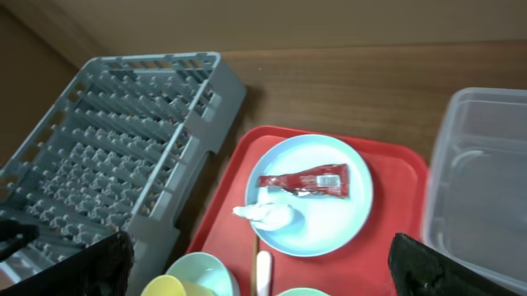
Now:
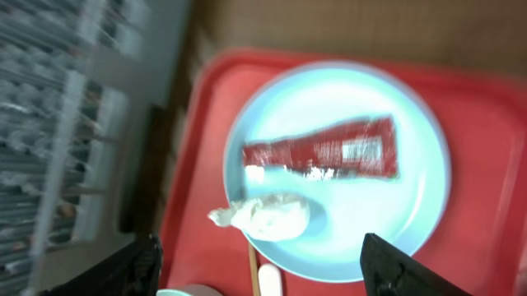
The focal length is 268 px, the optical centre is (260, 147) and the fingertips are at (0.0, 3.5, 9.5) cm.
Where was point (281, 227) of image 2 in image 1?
[274, 217]
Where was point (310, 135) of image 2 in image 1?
[300, 172]
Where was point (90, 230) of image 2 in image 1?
[159, 214]
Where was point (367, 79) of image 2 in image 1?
[335, 142]
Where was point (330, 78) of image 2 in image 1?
[314, 141]
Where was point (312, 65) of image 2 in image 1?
[305, 134]
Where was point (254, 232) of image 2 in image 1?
[258, 223]
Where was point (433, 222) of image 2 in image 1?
[362, 221]
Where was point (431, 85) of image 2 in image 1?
[368, 149]
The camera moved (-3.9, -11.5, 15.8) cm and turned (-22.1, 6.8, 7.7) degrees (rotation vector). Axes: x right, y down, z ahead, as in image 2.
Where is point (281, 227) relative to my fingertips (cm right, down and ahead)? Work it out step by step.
Same point in image 1: (274, 217)
Lens distortion: small
With the camera's turn undone = (274, 217) rotated by (22.1, -6.8, -7.7) degrees = (244, 112)
Parallax in y = 112 - 227 = -115 px
Pixels from centre = 112 - 147 = -35 px
Depth = (focal length × move down - pixels from centre × move ahead) / parallax = (268 × (-11.5) - (-35) × 15.8) / (-115) = (-3082 - (-553)) / (-115) = -2529 / (-115) = 22.0 cm
Right of the camera = (x - centre x) × depth / focal length = (281 - 260) × 22.0 / 268 = 1.7 cm
Down from the camera = (y - centre y) × depth / focal length = (227 - 147) × 22.0 / 268 = 6.6 cm
From the fingertips = (right, down, depth) - fingertips = (1.7, 6.6, 22.0) - (0.0, 3.5, 9.5) = (1.7, 3.1, 12.5) cm
Would closing now pinch that exact spot? no
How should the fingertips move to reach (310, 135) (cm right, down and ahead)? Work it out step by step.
Same point in image 1: (300, 172)
Lens distortion: small
With the camera's turn undone = (300, 172) rotated by (22.1, -6.8, -7.7) degrees = (265, 63)
Parallax in y = 63 - 135 = -72 px
Pixels from centre = 63 - 147 = -84 px
Depth = (focal length × move down - pixels from centre × move ahead) / parallax = (268 × (-11.5) - (-84) × 15.8) / (-72) = (-3082 - (-1327.2)) / (-72) = -1754.8 / (-72) = 24.4 cm
Right of the camera = (x - centre x) × depth / focal length = (310 - 260) × 24.4 / 268 = 4.6 cm
Down from the camera = (y - centre y) × depth / focal length = (135 - 147) × 24.4 / 268 = -1.1 cm
From the fingertips = (right, down, depth) - fingertips = (4.6, -1.1, 24.4) - (0.0, 3.5, 9.5) = (4.6, -4.6, 14.9) cm
Would closing now pinch that exact spot? no
